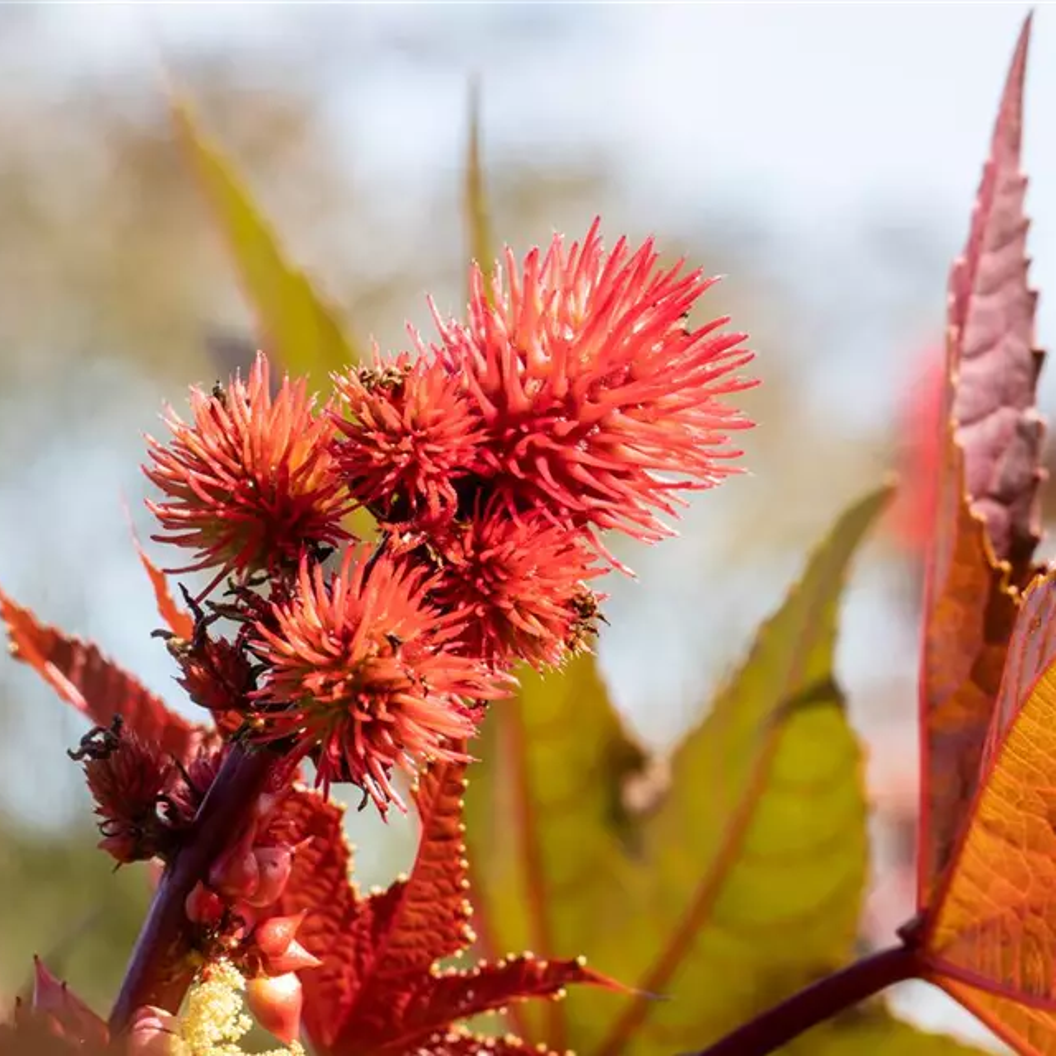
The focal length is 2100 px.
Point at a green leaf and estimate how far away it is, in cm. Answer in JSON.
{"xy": [268, 268], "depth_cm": 32.3}
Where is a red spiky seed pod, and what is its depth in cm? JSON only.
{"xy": [599, 386], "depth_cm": 22.3}
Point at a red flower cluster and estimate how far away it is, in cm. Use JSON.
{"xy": [444, 504], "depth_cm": 21.9}
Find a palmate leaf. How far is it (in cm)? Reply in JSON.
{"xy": [977, 487], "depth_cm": 28.2}
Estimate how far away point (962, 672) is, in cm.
28.6
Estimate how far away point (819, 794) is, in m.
0.305
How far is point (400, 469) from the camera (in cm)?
21.7
